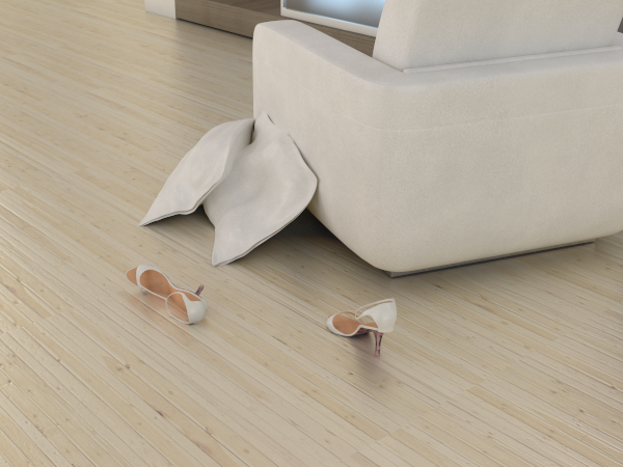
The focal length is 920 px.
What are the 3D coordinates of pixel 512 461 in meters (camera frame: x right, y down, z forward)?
(0.40, 0.45, 1.86)

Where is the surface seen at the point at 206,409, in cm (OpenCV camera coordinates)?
(-23, 38, 199)

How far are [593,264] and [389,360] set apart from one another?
799 mm

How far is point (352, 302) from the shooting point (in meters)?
2.43

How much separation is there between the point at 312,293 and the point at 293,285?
0.06 m

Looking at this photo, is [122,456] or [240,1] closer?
[122,456]

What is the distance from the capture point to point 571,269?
2626 mm

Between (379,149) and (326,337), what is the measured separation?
0.48 meters

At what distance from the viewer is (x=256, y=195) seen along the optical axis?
111 inches

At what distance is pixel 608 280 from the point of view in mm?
2567

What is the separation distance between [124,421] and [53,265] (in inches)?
31.9

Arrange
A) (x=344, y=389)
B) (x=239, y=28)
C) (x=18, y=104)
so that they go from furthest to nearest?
1. (x=239, y=28)
2. (x=18, y=104)
3. (x=344, y=389)

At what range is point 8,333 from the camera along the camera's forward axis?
2261 mm

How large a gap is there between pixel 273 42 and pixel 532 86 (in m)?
0.83

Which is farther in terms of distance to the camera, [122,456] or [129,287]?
[129,287]

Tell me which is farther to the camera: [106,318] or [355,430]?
[106,318]

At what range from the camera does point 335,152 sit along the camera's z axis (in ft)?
8.11

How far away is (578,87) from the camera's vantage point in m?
2.40

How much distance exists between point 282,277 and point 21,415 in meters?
0.86

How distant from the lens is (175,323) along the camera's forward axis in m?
2.32

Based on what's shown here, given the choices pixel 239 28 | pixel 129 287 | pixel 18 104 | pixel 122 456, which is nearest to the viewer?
pixel 122 456

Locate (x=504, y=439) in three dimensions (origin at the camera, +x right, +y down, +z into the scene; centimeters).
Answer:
(39, 42, 192)

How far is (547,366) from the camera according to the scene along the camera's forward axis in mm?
2172
